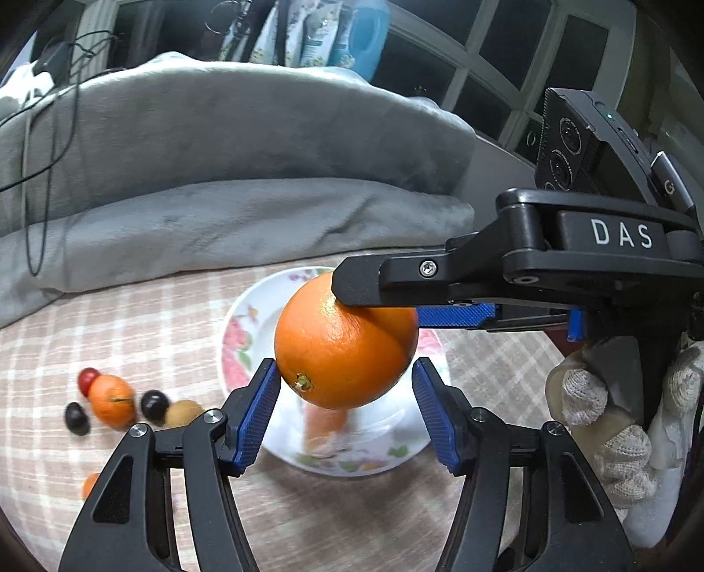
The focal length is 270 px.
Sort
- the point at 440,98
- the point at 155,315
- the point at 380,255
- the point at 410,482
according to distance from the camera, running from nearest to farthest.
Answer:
the point at 380,255
the point at 410,482
the point at 155,315
the point at 440,98

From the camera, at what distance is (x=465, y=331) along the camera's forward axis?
0.981ft

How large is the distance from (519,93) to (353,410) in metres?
2.076

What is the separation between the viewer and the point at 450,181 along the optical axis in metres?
0.412

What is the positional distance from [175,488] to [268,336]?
0.463 feet

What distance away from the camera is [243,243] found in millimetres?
263

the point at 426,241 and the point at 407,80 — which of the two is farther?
the point at 407,80

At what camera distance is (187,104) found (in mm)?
171

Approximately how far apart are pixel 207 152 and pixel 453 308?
10.21 inches

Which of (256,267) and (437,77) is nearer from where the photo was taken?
(256,267)

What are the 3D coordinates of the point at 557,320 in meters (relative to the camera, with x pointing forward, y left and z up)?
(0.109, -0.110, -0.015)

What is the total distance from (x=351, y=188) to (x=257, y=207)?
0.118m

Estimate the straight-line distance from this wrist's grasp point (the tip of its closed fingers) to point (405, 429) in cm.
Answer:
8.9

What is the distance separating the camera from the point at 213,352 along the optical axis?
199mm

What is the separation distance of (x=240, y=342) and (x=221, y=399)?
0.048 m

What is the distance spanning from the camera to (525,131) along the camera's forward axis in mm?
1373

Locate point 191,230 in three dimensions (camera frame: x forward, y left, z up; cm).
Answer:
(22.2, 14.8, 5.8)

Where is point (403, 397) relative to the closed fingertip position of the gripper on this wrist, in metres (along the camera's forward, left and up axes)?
(0.072, -0.045, -0.050)

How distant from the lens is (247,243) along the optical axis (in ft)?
0.871

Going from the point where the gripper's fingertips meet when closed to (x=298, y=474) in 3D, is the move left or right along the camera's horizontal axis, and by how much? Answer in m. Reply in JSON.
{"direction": "left", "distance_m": 0.033}

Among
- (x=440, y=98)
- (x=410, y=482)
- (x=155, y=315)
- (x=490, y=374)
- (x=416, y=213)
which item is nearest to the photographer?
(x=410, y=482)

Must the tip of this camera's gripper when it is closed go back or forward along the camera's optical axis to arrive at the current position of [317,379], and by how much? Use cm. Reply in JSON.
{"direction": "back", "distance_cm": 3.0}

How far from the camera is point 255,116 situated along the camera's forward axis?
0.215 metres

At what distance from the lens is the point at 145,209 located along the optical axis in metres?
0.195

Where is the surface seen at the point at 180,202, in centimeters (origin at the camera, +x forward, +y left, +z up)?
(21.5, 16.0, 8.7)

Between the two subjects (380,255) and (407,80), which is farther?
(407,80)

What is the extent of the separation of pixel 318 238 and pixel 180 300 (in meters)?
0.164
